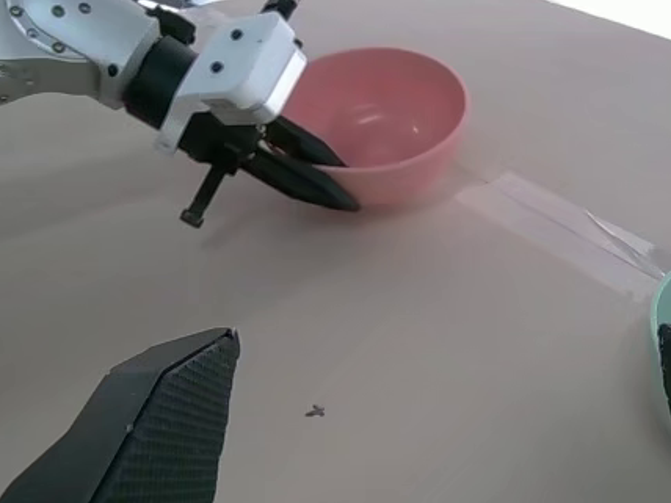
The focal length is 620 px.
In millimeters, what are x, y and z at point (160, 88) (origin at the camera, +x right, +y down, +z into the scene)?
(-90, -84, 334)

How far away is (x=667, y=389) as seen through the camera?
9.5 cm

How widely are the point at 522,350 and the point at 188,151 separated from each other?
0.682 feet

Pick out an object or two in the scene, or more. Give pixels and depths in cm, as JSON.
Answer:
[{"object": "pink bowl", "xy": [386, 115], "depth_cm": 46.7}]

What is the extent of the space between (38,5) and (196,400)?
0.29 meters

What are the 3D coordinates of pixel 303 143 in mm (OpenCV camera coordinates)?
(-18, -65, 379)

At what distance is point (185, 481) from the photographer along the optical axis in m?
0.08

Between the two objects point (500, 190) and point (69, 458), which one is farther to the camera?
point (500, 190)

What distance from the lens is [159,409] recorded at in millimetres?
74

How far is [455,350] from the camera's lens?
0.31 metres

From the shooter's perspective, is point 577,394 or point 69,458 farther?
point 577,394

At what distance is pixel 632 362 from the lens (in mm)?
302

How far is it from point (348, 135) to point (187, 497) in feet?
1.31

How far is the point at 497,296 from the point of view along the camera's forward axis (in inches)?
13.50

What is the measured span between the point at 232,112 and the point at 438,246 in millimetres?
150

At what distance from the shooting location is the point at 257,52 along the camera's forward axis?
29.7 centimetres

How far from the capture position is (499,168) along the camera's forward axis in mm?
450

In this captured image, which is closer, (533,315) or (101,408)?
(101,408)
